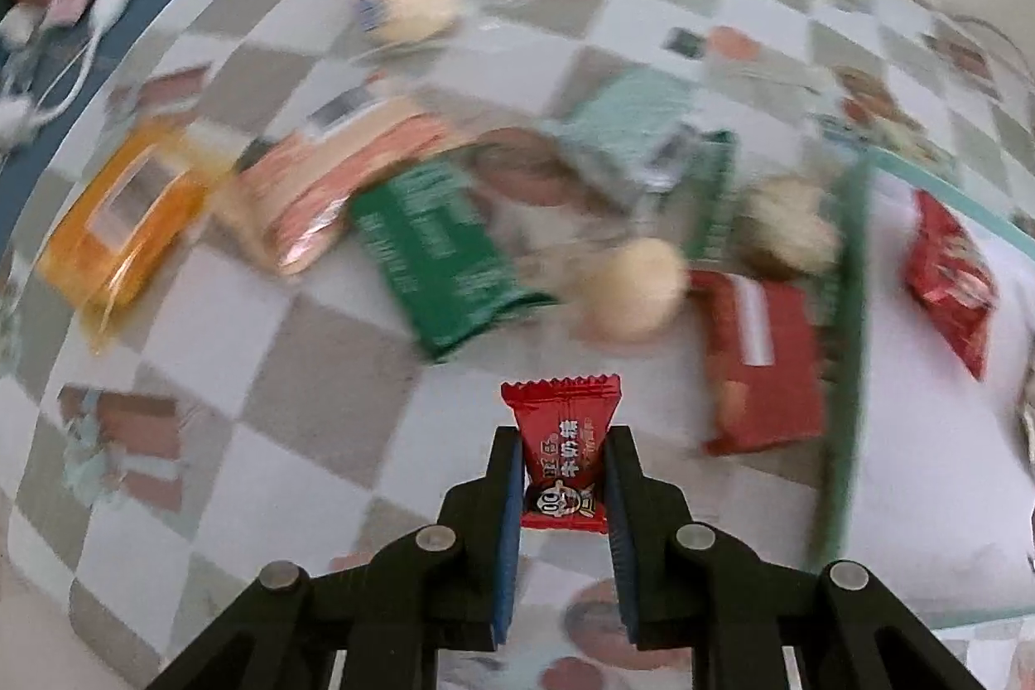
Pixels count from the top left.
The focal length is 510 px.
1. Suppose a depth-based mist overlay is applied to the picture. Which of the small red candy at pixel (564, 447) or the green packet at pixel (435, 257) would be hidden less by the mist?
The small red candy.
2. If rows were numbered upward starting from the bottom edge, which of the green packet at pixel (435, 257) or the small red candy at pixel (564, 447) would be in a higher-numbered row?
The green packet.
